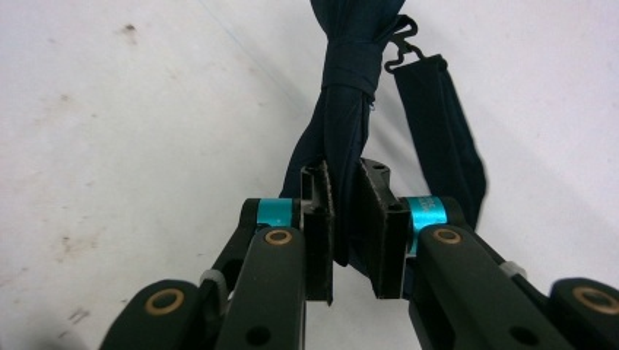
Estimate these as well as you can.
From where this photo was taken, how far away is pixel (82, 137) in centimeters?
About 15.8 centimeters.
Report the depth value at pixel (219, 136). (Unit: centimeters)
About 15.4 centimeters.
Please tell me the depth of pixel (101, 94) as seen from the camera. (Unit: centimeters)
About 16.3 centimeters.
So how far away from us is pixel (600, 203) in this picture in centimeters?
About 13.6 centimeters.
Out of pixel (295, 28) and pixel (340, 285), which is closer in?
Pixel (340, 285).
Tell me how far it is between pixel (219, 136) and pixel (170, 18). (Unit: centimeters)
About 7.5 centimeters.
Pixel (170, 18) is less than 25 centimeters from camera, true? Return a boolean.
True
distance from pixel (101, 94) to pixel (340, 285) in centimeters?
About 15.3 centimeters.
